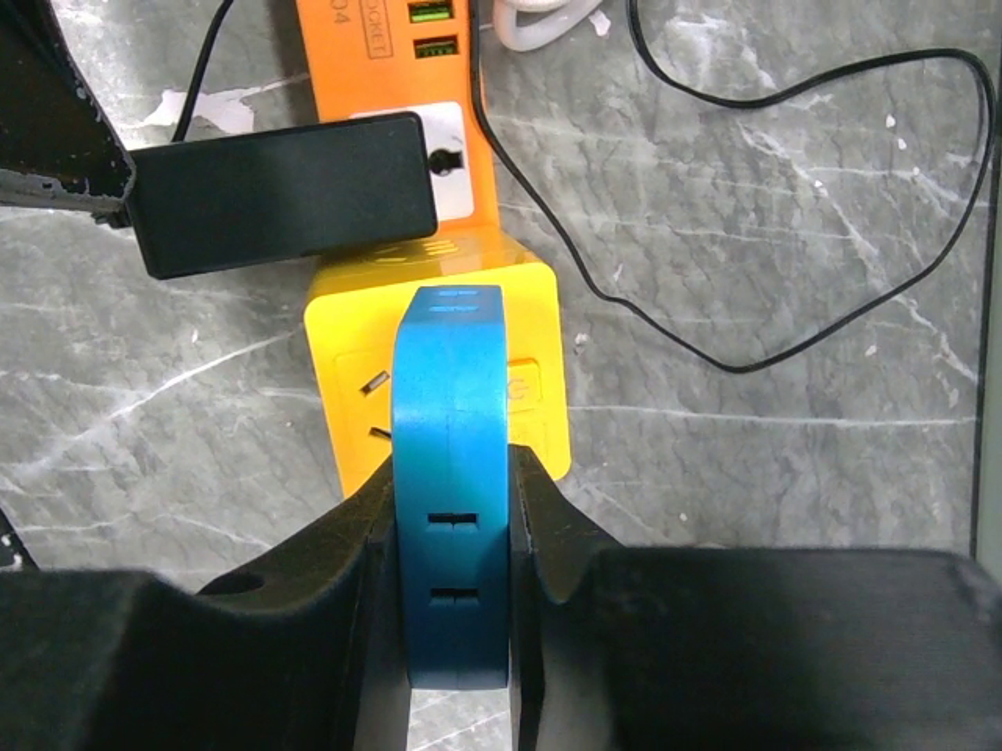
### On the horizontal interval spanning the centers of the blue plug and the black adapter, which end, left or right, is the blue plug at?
right

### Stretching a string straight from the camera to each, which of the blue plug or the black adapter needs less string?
the blue plug

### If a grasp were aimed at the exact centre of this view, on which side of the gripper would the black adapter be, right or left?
left

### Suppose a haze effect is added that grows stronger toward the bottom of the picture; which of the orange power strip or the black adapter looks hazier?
the black adapter

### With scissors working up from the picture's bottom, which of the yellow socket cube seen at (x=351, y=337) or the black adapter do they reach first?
the yellow socket cube

